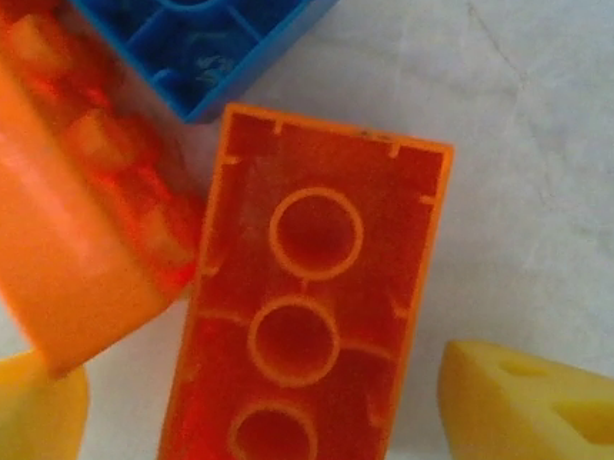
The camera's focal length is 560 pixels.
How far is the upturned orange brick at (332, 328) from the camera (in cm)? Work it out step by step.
True span ≈ 3.1 cm
Edges: (192, 301), (409, 344)
Span in pixels = √((409 - 192)² + (344 - 301)²) = 221 px
Distance from the camera = focal length · true span / span in pixels = 560 · 3.1 / 221 = 7.9 cm
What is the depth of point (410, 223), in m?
0.081
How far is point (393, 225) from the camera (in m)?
0.087
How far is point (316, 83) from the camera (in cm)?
9.9
